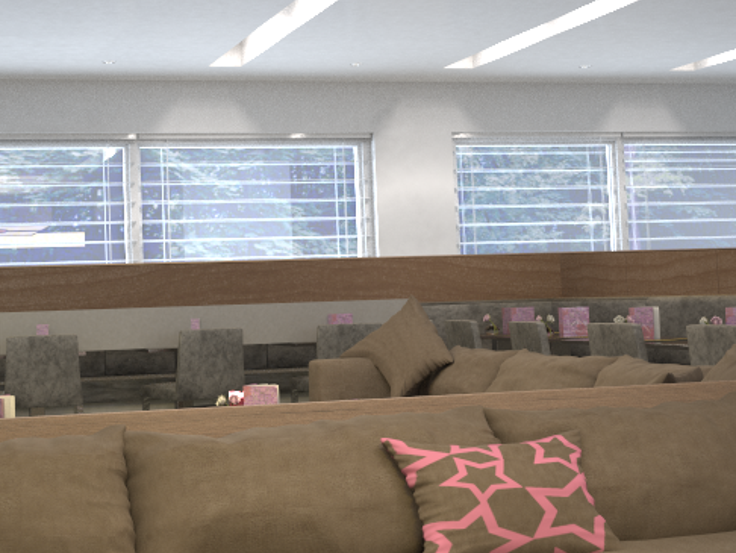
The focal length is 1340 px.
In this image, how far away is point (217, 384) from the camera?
9.67 feet

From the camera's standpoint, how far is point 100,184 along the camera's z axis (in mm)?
9458

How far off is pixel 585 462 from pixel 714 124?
28.1 feet

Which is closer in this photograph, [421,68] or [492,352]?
[492,352]

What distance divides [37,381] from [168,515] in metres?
0.47

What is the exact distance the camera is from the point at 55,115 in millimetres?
9192

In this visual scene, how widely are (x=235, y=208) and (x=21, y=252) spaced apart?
1.60 m

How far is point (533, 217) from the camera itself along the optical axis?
34.8ft

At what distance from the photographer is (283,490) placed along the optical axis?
2.62m

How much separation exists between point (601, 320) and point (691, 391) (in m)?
0.29

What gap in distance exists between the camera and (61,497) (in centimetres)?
251

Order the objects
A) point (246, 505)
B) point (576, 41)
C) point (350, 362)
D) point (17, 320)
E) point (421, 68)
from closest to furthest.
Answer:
point (246, 505) < point (17, 320) < point (350, 362) < point (576, 41) < point (421, 68)

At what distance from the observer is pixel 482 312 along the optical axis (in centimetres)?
317

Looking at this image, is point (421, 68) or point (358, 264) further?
point (421, 68)

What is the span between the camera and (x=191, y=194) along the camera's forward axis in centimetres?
969

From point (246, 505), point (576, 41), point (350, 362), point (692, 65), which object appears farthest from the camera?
point (692, 65)

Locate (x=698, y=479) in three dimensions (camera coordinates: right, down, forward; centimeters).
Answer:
(69, 42, 293)

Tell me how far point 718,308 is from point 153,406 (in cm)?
141

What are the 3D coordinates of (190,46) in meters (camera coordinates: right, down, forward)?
(-1.10, -1.43, 8.23)

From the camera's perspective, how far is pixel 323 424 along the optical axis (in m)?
2.80

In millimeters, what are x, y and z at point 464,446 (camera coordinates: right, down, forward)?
(190, 340, 2760)

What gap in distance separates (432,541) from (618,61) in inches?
296

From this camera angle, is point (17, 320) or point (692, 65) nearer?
point (17, 320)
